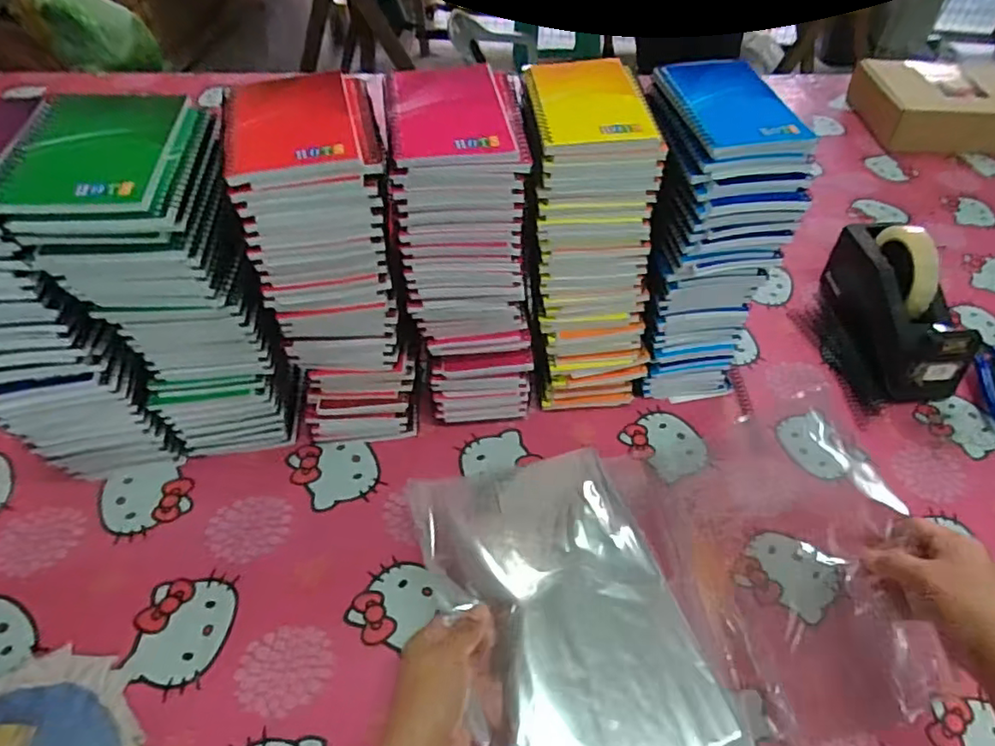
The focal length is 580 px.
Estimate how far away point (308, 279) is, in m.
0.440
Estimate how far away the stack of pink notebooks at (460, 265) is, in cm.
52.6
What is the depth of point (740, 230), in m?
0.505
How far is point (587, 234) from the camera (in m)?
0.493
